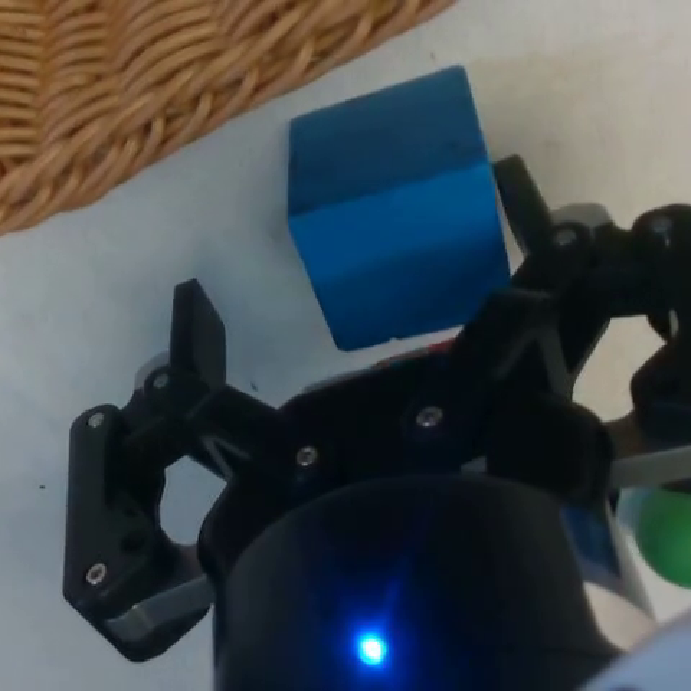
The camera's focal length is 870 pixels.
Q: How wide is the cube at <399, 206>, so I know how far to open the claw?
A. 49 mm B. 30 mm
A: A
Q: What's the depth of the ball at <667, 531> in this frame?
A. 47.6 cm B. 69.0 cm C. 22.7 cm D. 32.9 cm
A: D
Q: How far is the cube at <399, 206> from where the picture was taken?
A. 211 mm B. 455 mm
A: A
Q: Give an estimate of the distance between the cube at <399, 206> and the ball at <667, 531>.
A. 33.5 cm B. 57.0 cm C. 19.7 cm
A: C
